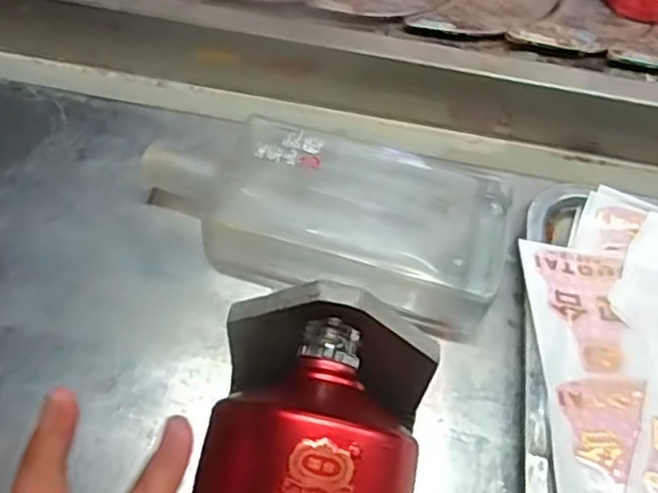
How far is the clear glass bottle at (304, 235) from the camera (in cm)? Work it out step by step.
Edges: (142, 159), (505, 266)
True size ≈ 23.5 cm
Size in the image = √((505 - 142)² + (266 - 159)²) = 378 px
Focal length ≈ 700 px
Distance = focal length · true size / size in the image = 700 · 23.5 / 378 = 43.5 cm
